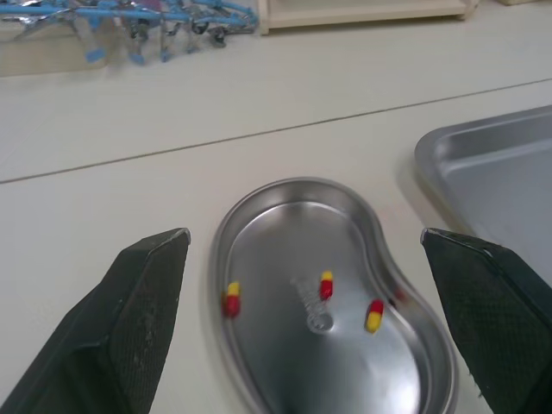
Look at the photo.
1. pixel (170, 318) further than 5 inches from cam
Nope
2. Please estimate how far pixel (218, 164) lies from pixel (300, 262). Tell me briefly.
5 inches or so.
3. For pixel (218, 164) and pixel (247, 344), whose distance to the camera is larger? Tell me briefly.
Pixel (218, 164) is farther.
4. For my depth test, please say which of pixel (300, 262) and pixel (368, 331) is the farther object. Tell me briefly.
pixel (300, 262)
